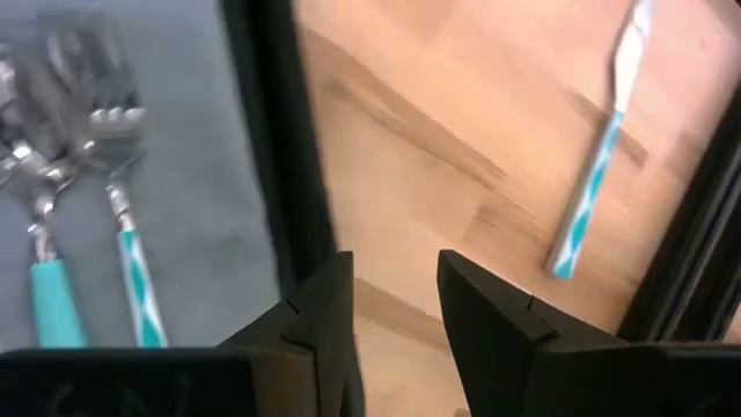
What is the lateral distance, with direction, from the gripper tips to the plain teal handle at pixel x=58, y=319?
(A) right 14.3 centimeters
(B) left 14.3 centimeters
(B)
gripper pushed 7.8 centimeters where it points... still short of the teal-patterned utensil handle at pixel x=567, y=249?
(A) No
(B) Yes
(B)
how far do I still have to push forward to be even with the plain teal handle at pixel x=58, y=319
(A) 2.1 centimeters
(B) 3.6 centimeters
(B)
Should the gripper go up or down in the onboard camera view so it's aimed squarely at the plain teal handle at pixel x=58, y=319?
(A) down
(B) up
(A)
Gripper needs to go left or right to reach the teal-patterned utensil handle at pixel x=567, y=249?
(A) left
(B) right
(B)
